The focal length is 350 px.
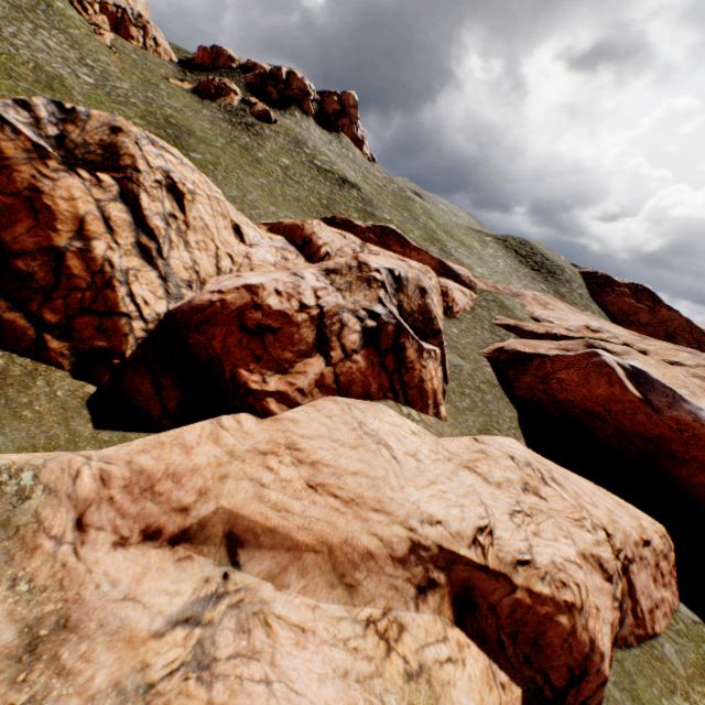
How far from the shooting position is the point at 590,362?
74.2 ft

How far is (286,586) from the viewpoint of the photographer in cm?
946

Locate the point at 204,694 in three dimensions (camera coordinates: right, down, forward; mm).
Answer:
(-2747, 6341, 6535)

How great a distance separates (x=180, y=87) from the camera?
48.3 meters

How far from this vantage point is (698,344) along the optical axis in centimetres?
5622

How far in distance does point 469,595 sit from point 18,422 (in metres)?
14.4

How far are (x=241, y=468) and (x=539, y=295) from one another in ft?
152

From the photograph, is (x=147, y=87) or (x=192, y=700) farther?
(x=147, y=87)

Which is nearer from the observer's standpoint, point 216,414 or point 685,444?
point 216,414

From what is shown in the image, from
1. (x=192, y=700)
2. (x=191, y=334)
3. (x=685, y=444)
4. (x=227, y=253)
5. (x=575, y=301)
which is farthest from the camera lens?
(x=575, y=301)

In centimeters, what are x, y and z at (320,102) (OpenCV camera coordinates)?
(-585, -4495, 6350)

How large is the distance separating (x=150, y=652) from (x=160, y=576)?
1.78m

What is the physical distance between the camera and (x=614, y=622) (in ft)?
39.4

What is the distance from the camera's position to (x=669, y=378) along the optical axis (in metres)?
22.8

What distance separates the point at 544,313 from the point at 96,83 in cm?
5316

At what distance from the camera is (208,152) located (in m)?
35.1

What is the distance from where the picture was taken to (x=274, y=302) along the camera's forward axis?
14.7m

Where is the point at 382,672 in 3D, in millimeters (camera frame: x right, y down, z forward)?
(684, 7227, 7961)

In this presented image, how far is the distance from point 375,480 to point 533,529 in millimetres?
5558

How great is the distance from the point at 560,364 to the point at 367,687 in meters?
22.7

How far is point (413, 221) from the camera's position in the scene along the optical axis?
165ft

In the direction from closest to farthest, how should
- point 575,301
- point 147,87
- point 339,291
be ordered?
point 339,291, point 147,87, point 575,301

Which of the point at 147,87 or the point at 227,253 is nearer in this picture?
the point at 227,253
